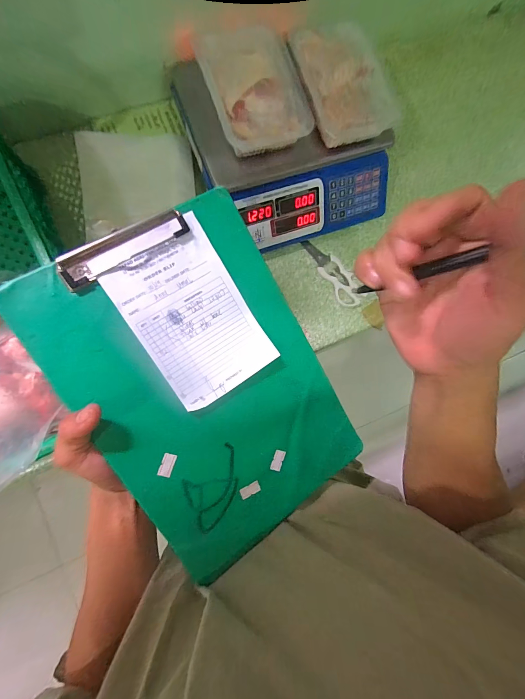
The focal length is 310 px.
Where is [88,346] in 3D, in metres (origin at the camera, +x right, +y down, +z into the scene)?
(-0.152, -0.003, 0.275)

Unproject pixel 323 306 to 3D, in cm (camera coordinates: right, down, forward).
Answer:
(12.4, -8.7, 63.5)

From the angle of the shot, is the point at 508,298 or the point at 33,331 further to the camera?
the point at 33,331

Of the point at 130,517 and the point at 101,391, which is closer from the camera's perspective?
the point at 101,391

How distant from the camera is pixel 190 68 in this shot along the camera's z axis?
1.560 feet

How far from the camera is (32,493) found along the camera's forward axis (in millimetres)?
1382

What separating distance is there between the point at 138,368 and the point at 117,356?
0.071 feet

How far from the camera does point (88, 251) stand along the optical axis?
27.2 centimetres

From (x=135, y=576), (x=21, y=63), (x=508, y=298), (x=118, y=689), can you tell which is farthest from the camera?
(x=21, y=63)

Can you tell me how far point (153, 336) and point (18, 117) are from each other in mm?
566

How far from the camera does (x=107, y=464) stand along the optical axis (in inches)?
11.01

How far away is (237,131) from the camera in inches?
18.60

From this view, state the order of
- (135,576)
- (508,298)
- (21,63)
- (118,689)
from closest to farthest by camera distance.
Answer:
1. (508,298)
2. (118,689)
3. (135,576)
4. (21,63)

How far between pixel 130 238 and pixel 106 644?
0.370m

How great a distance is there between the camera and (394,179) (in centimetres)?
67.5

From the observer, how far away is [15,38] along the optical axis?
0.453 meters

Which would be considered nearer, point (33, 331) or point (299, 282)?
point (33, 331)

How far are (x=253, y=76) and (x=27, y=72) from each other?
0.362 metres

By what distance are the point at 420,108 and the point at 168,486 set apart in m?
0.899

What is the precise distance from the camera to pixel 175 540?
29.9cm

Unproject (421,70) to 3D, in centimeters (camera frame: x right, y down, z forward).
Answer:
(36.4, -64.2, 72.1)

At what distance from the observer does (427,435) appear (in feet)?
0.952

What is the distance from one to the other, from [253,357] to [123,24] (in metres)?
0.592
